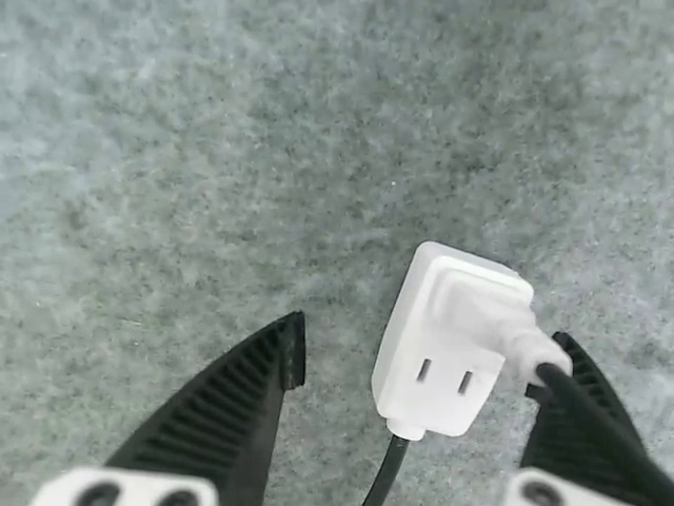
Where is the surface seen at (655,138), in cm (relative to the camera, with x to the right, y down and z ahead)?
(8.7, -3.2, 13.5)

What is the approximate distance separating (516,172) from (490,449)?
9.1 cm

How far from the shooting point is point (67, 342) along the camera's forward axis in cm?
14.3

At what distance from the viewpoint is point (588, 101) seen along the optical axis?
0.431 ft

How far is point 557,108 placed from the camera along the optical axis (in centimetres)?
13.1

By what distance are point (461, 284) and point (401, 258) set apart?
0.024 m

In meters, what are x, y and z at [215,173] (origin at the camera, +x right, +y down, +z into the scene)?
(-0.037, -0.022, 0.132)

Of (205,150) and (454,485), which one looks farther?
(454,485)

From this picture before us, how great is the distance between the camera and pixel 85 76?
0.406 ft

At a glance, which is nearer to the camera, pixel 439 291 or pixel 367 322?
pixel 439 291

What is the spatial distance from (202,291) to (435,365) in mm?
70

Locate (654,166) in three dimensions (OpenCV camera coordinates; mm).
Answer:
(88, -25, 137)

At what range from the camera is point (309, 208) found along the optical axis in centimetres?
13.5

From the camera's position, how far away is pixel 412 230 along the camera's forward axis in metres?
0.138

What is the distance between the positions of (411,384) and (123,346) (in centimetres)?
8.6

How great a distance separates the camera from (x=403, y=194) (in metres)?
0.136

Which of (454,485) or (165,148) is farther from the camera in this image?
(454,485)

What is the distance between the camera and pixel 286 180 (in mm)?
133

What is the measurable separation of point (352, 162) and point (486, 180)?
0.127 ft

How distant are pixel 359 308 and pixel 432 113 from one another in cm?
6.0

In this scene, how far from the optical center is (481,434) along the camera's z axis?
6.19 inches
